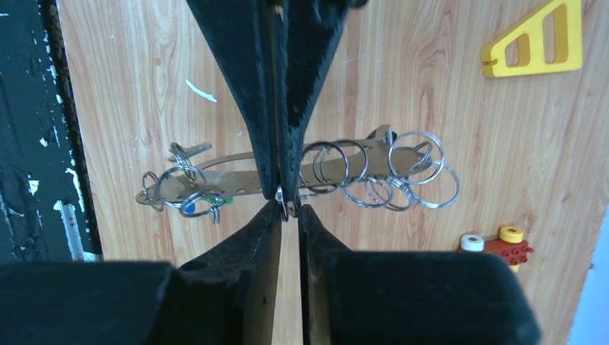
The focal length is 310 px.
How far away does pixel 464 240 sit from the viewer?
413 millimetres

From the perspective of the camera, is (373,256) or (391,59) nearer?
(373,256)

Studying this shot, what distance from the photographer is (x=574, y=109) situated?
0.41 metres

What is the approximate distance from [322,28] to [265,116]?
0.03 m

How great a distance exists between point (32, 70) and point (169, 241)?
19.8cm

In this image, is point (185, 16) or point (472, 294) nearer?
point (472, 294)

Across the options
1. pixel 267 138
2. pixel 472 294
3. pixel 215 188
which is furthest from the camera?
pixel 215 188

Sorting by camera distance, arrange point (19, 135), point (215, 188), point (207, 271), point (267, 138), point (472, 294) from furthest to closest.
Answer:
point (19, 135)
point (215, 188)
point (267, 138)
point (207, 271)
point (472, 294)

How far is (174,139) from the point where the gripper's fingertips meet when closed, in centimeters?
20.2

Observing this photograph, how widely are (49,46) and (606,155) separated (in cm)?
69.2

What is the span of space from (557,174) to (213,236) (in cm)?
47.7

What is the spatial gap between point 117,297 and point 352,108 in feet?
1.07

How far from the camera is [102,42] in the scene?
269mm

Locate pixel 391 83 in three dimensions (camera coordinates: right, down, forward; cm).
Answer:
(9.9, -9.7, 34.1)

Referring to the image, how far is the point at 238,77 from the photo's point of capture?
8.7cm

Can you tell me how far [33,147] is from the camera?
0.913 ft

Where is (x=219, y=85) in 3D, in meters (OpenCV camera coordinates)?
(-0.080, -0.083, 0.300)

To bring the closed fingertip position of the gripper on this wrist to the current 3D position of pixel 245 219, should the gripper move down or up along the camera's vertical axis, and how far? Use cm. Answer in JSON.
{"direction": "down", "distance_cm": 3.7}

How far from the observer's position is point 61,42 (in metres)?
0.26

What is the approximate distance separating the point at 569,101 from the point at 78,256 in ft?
2.03

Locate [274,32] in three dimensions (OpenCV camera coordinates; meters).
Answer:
(-0.007, -0.036, 0.080)

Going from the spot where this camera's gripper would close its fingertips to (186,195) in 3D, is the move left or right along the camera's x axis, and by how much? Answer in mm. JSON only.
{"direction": "left", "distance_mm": 47}

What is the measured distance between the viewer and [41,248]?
30.3 cm

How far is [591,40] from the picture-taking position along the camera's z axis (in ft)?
1.27

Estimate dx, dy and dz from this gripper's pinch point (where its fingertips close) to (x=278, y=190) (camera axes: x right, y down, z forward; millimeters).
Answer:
(-3, -10, -26)

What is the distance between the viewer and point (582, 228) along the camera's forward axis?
478 mm

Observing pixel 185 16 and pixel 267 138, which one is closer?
pixel 267 138
